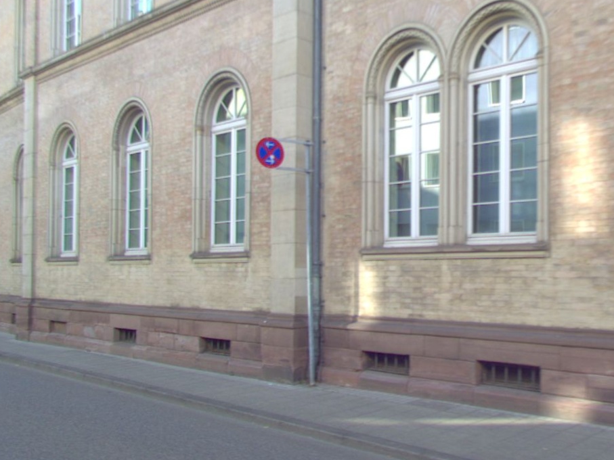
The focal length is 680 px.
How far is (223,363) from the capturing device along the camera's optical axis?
34.3 feet

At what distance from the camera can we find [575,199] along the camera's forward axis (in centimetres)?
665

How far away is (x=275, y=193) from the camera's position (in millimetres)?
9716

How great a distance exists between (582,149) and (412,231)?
8.83 feet

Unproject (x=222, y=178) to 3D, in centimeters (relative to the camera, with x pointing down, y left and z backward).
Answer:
(-81, 132, -1137)

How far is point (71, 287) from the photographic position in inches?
586

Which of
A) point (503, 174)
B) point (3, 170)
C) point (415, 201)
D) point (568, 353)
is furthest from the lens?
point (3, 170)

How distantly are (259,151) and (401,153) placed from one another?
1.82m

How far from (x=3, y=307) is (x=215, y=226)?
383 inches

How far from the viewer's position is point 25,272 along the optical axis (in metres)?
16.5

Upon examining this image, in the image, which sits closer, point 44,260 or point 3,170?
point 44,260

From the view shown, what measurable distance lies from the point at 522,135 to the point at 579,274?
1.74 m

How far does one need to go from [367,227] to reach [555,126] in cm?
294

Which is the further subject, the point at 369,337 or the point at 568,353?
the point at 369,337

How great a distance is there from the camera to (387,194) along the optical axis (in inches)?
354

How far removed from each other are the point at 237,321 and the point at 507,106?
16.7ft

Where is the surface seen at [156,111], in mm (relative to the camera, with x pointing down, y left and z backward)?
(-2005, 2563, -12543)

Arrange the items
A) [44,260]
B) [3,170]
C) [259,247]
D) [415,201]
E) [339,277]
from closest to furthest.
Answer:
1. [415,201]
2. [339,277]
3. [259,247]
4. [44,260]
5. [3,170]

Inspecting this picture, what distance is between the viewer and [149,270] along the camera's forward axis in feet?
41.1

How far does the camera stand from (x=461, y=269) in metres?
7.71

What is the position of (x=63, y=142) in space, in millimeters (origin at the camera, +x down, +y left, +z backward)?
(-1834, 5162, -15920)

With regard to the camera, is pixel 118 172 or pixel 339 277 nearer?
pixel 339 277

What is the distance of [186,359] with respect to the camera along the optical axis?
1121 cm
